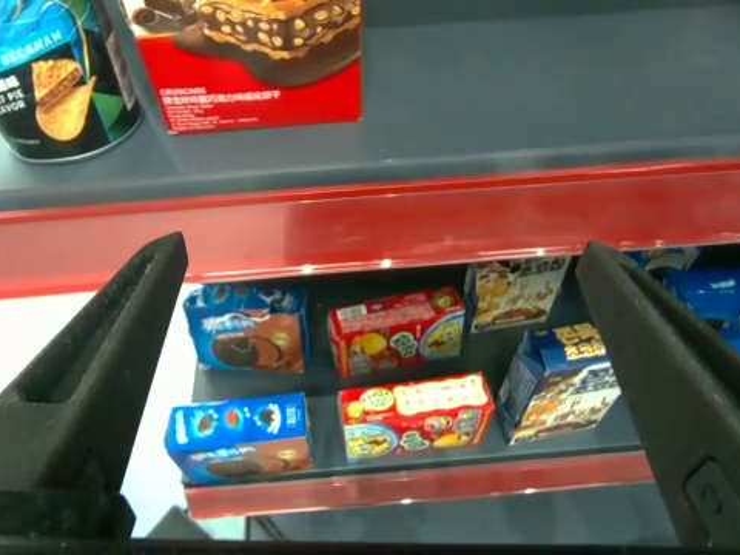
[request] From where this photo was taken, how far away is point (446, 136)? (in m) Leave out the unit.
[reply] 0.237
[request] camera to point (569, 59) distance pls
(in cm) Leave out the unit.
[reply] 28.8
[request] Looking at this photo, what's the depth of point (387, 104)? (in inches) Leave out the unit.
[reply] 10.1
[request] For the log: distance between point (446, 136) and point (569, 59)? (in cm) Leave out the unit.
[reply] 10.7
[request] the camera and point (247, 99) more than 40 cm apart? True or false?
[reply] false
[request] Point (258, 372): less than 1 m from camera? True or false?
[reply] true
